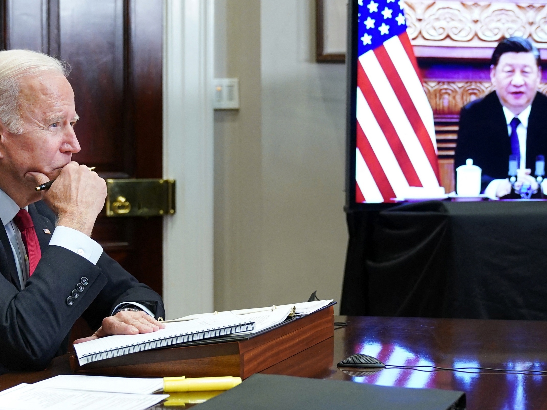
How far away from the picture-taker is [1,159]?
60.3 inches

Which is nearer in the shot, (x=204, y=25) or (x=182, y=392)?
(x=182, y=392)

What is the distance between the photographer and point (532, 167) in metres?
3.24

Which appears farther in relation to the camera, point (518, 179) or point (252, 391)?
point (518, 179)

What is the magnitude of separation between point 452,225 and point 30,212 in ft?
5.06

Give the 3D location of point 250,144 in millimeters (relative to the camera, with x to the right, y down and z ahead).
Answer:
(-94, -247, 3629)

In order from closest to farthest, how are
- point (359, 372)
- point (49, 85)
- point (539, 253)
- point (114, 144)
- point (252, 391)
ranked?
point (252, 391) → point (359, 372) → point (49, 85) → point (539, 253) → point (114, 144)

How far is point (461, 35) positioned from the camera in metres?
3.22

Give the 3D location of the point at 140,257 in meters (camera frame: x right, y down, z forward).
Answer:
(-0.53, 0.21, 3.52)

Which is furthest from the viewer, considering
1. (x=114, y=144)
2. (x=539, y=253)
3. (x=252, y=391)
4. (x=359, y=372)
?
(x=114, y=144)

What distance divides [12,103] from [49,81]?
0.26 feet

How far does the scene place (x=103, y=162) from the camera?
11.3ft

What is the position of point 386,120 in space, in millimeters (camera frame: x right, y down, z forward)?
(393, -294, 3128)

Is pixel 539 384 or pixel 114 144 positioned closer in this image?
pixel 539 384

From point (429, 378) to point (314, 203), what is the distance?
7.92ft

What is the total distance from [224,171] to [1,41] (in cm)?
102

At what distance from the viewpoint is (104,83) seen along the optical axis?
3.45 m

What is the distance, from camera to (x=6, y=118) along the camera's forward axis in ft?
5.00

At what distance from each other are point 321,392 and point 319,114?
2.63 meters

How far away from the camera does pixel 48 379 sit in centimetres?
122

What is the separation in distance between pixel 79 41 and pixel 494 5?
154 centimetres

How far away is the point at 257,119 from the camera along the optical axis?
3590 millimetres

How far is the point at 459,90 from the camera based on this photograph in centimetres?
323
